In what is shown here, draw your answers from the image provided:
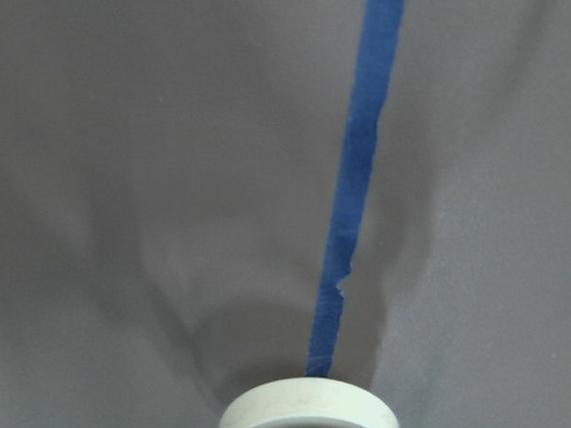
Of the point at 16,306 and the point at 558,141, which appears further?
the point at 16,306

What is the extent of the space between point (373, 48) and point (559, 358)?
13.8 cm

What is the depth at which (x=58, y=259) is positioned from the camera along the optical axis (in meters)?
0.146

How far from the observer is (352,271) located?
0.494 ft

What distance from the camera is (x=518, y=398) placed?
0.589 ft

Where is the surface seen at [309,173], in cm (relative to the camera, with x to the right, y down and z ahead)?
(0.7, -1.2, 13.4)

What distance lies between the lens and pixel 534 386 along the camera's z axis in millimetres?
177

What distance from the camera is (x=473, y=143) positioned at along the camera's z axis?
130mm

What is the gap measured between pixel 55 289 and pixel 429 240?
0.128 metres

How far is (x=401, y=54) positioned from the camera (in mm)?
119

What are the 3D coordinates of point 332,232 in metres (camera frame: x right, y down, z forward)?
(0.015, 0.006, 0.144)

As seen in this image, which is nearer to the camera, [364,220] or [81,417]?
[364,220]

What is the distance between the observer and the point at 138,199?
0.136 meters

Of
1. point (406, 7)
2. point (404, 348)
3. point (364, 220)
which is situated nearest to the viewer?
point (406, 7)

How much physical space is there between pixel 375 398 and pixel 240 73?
0.361ft

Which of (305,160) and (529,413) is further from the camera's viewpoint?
(529,413)

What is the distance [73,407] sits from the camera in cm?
17.8

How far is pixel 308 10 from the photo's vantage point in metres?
0.114

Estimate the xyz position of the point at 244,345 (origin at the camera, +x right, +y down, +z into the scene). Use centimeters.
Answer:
(-1.5, 4.9, 16.4)

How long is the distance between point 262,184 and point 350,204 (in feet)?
0.094

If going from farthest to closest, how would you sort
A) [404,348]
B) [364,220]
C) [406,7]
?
1. [404,348]
2. [364,220]
3. [406,7]

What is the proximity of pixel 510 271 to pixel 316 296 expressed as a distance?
0.218 feet

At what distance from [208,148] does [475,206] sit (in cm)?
8.5
